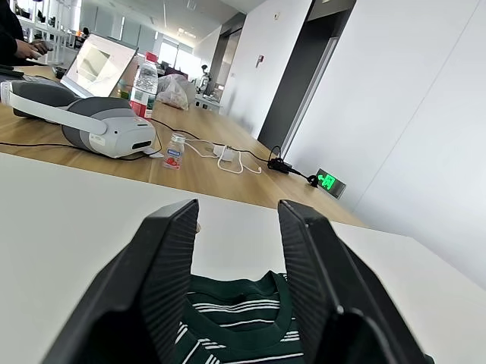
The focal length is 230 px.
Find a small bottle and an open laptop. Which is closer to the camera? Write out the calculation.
Small bottle: pixel (175, 150), depth ≈ 51.3 cm
Open laptop: pixel (99, 64), depth ≈ 79.9 cm
Compare the depths: 51.3 < 79.9
Closer: small bottle
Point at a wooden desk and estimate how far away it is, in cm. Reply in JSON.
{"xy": [228, 178], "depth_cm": 61.4}
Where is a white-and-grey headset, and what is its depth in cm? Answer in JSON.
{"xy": [92, 125], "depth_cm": 39.5}
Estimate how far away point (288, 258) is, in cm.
8.2
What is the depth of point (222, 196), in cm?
50.2
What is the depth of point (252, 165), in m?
0.81
